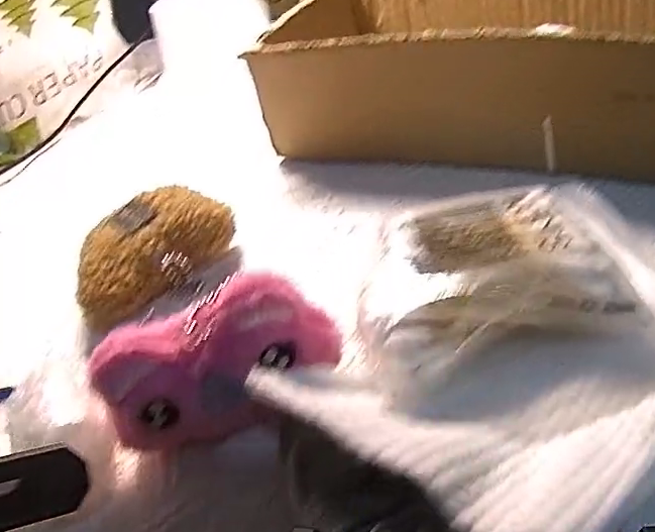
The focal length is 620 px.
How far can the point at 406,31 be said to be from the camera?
1.214ft

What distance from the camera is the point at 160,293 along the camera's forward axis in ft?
0.82

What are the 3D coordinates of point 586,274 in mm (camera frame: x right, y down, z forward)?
(67, 1, 152)

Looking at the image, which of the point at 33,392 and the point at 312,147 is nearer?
the point at 33,392

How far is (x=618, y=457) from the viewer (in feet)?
0.38

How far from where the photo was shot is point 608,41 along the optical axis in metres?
0.20

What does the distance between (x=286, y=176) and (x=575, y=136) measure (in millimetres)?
143

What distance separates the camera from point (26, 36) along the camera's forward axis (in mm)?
439

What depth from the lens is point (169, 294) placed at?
0.835 ft

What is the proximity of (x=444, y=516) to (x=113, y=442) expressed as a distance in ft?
0.37

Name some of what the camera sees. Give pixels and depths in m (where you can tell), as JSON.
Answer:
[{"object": "cardboard box", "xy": [539, 109], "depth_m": 0.237}, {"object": "pink plush car", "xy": [216, 361], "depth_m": 0.163}, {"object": "white knitted cloth", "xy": [539, 442]}]

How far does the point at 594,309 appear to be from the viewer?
14.9 centimetres

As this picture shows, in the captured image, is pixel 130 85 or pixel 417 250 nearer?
pixel 417 250

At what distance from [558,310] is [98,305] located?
173 millimetres

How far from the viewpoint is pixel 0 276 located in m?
0.32

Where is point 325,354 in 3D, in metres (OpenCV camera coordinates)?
(-0.001, 0.024, 0.167)

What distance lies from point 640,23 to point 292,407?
28.9 cm

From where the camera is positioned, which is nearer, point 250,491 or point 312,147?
point 250,491
